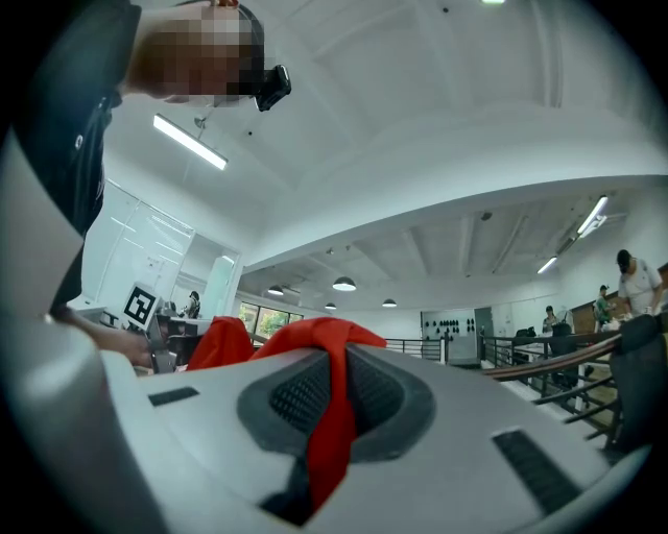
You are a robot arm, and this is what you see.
(1) For the point at 406,232 and the point at 438,132, how much farther from the camera is the first? (in metres) Reply in plain English.
Solution: Roughly 2.59 metres.
(2) What's the range from the camera to the point at 386,162? (in metres) Reply in plain English.
Solution: Approximately 1.75 metres.
(3) Next: depth of the point at 391,261 minus depth of the point at 434,248. (in metres) Reply in plain English.
Solution: That's about 1.05 metres.
(4) Tell me the distance from the camera to the point at 315,195. (in metres) Reply in plain English.
Solution: Around 2.42 metres.
(5) Guess how far the point at 249,159 is from the lens. (in metres) Reply in plain English.
Solution: Looks like 2.38 metres.
(6) how far the point at 406,232 from the point at 391,261
(in metres) Reply in plain English.
Solution: Roughly 1.77 metres.
(7) Measure the straight-line distance from the point at 386,162 to the point at 249,159. (in metres) Reply in plain English.
Solution: I'd say 2.45 metres.
